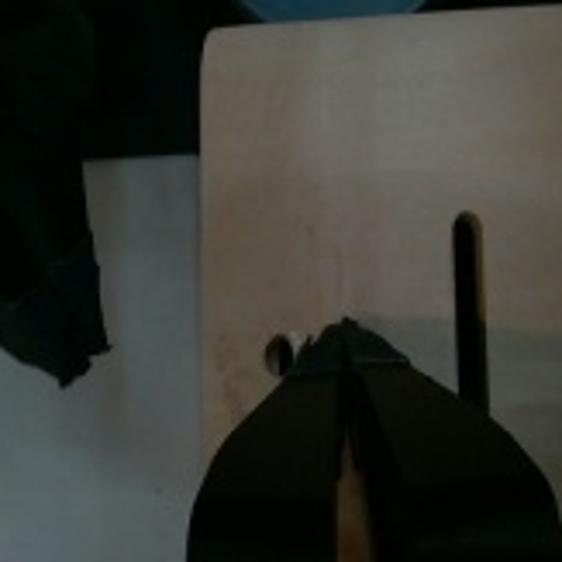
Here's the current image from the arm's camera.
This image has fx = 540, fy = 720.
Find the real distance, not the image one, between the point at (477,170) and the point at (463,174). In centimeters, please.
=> 0.4 cm
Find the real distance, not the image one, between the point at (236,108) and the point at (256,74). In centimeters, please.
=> 0.9 cm
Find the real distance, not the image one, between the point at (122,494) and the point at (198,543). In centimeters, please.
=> 18.4 cm
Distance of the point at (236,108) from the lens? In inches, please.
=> 5.9 in
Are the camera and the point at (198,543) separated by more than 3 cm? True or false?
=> true
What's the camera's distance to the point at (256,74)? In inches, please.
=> 5.9 in
